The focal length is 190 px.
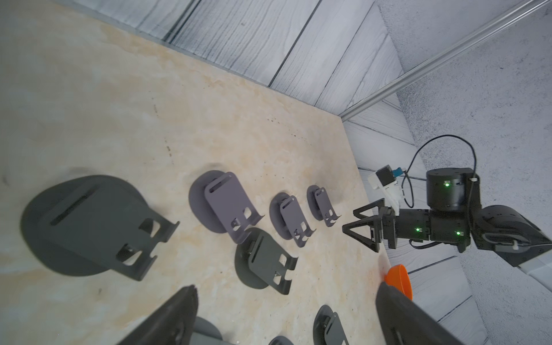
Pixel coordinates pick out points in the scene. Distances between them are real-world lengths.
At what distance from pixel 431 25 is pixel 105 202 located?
779 mm

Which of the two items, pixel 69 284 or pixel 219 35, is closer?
pixel 69 284

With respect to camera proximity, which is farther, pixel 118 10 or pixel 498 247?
pixel 498 247

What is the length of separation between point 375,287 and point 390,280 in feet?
0.297

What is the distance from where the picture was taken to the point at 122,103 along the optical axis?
0.218 meters

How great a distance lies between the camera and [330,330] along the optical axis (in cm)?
34.6

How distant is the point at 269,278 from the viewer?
279 mm

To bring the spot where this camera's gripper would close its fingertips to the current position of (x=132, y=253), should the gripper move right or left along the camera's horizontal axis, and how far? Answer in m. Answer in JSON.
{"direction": "left", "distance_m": 0.140}

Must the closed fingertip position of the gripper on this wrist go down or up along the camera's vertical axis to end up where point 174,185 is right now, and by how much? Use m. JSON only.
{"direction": "up", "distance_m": 0.048}

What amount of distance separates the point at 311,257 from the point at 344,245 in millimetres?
162

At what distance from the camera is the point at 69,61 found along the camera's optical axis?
19.3cm

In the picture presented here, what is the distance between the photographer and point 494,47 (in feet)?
1.832

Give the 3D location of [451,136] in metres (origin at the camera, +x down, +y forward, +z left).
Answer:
(-0.144, 0.627, -0.548)

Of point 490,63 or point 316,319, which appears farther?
point 490,63

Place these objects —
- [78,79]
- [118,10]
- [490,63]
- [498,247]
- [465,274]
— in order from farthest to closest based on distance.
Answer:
[465,274], [490,63], [498,247], [118,10], [78,79]

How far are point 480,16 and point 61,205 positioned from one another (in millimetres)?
918

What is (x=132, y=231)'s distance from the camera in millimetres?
179

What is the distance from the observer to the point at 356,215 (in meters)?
0.482

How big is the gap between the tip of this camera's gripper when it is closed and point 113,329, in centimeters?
17.1

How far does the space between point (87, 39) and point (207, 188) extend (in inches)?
7.72

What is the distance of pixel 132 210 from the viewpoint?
185 mm

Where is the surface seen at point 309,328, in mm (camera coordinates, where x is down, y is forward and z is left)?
(236, 335, -46)

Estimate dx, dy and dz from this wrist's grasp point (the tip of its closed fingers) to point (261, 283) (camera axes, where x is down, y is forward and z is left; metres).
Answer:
(0.087, 0.189, 0.032)

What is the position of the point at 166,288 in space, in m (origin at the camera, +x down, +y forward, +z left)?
(0.102, 0.200, 0.120)

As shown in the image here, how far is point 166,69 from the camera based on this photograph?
272 millimetres

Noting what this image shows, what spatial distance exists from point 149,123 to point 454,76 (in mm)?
845

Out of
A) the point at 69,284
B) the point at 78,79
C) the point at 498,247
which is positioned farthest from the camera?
the point at 498,247
